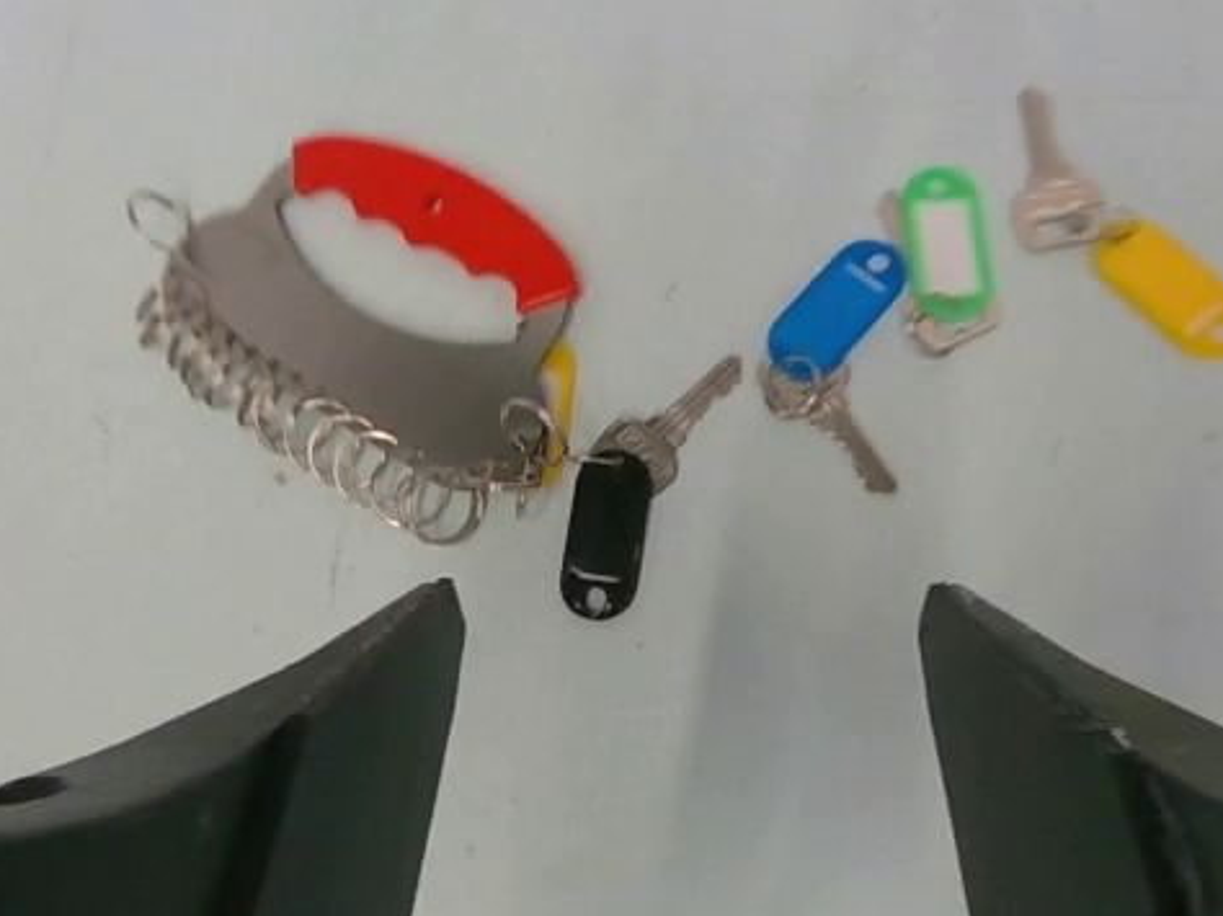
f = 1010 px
Horizontally in the photo, is the path from the yellow key seen at (1170, 287) to the blue key seen at (850, 295) to the right or to the left?
Left
Compared with 0.96 cm, is the blue key seen at (850, 295) narrower? Write 1 for yes and 0 for no.
0
